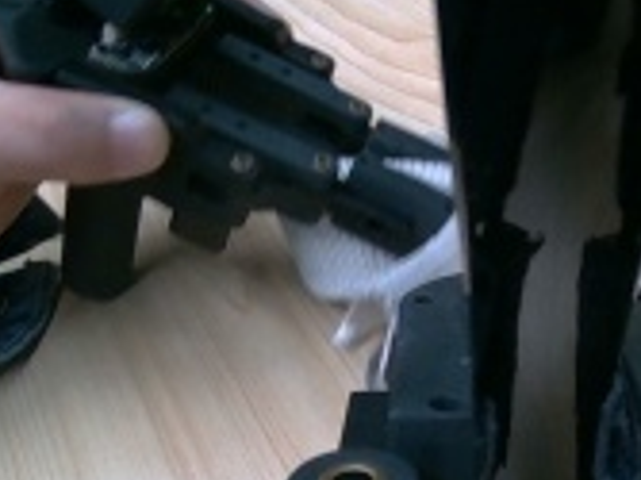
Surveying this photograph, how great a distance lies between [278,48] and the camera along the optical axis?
0.841 feet

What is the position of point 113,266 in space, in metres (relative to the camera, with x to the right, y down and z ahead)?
(-0.068, 0.010, 0.297)

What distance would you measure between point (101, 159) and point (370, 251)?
0.076 metres

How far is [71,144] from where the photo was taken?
21.3 cm

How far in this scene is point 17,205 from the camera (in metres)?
0.271

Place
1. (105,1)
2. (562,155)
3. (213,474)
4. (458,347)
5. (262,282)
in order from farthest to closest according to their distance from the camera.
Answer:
(262,282) > (213,474) > (105,1) > (458,347) > (562,155)

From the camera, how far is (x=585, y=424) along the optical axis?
7.7cm

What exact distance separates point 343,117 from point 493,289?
0.180m

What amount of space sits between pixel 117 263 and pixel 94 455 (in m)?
0.067

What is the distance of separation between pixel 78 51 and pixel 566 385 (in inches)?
7.14

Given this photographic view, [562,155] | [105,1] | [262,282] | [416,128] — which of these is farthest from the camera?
[416,128]

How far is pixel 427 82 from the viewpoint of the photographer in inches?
13.73

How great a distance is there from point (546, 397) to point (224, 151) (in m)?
0.157

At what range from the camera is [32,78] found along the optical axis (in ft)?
0.732

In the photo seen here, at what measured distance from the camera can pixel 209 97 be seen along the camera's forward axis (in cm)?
23.4

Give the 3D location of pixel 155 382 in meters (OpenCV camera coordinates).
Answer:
(-0.051, 0.045, 0.273)

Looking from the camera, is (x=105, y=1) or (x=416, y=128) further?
(x=416, y=128)

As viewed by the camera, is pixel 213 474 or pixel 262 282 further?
pixel 262 282

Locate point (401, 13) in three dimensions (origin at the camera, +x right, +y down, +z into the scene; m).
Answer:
(0.039, -0.107, 0.400)

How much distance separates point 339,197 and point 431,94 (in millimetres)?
127

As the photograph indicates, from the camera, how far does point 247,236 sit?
31.3 cm

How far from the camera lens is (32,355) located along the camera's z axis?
11.96 inches
